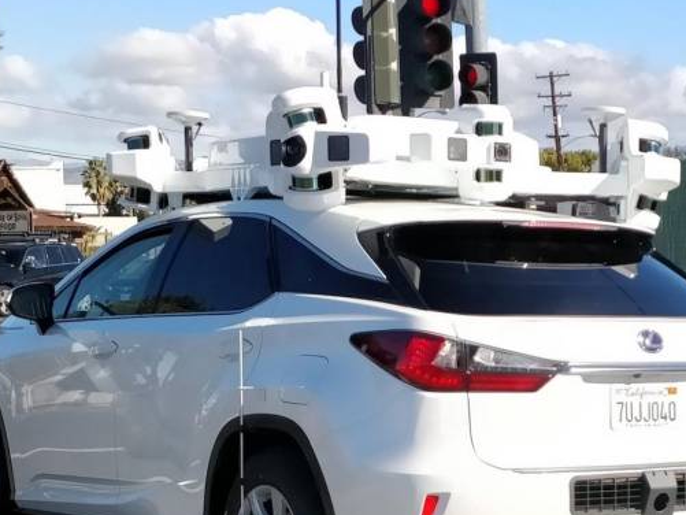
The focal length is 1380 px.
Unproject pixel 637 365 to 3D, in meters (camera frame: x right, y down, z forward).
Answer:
(1.03, 0.38, 4.84)

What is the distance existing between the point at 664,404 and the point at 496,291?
72cm

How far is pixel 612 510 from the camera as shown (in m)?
4.73

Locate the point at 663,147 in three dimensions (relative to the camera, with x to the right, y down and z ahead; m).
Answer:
(1.57, -0.54, 6.75)

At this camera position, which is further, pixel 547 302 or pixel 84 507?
pixel 84 507

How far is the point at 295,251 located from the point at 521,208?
4.13 feet

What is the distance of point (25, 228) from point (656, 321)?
4933 centimetres

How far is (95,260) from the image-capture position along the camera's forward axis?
22.2 ft

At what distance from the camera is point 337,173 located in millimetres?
5432

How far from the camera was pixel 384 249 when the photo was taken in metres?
5.15

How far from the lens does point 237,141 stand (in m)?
6.40

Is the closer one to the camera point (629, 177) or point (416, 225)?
point (416, 225)

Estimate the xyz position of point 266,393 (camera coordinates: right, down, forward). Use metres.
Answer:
(-0.29, 0.51, 5.21)

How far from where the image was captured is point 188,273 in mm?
6104

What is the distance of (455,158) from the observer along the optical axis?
236 inches

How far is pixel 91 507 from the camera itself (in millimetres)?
6423

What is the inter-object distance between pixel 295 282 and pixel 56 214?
75.0 m

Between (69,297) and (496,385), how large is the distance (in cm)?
293

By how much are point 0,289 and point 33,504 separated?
27.5m

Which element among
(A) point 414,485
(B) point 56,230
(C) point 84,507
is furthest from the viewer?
(B) point 56,230

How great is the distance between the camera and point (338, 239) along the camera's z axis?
5.32m

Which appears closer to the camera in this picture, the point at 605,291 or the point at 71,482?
the point at 605,291

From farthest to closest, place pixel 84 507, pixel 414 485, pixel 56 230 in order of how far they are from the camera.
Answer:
pixel 56 230, pixel 84 507, pixel 414 485
